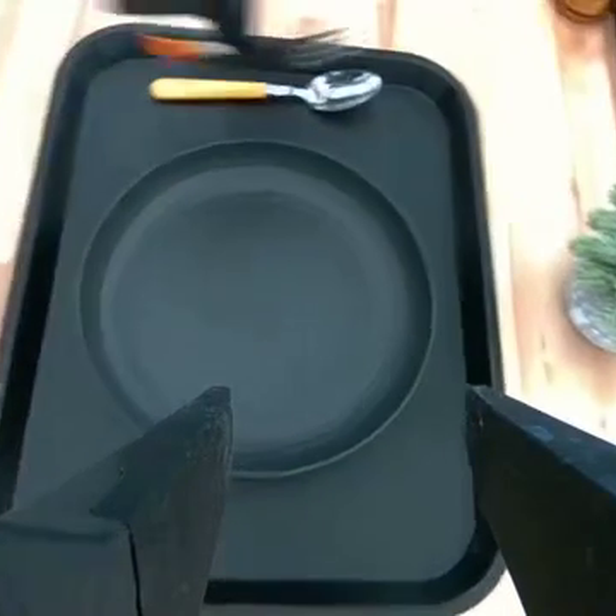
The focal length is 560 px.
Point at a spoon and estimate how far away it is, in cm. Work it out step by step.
Location: (272, 89)
Edge pixels: (153, 98), (378, 90)
Size in pixels = √((378 − 153)² + (98 − 90)²) = 225 px
Actual size ≈ 19.6 cm
Depth = focal length × actual size / size in pixels = 560 × 19.6 / 225 = 48.8 cm
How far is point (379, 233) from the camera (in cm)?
44.0
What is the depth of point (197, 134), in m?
0.467
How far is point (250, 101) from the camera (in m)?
0.484
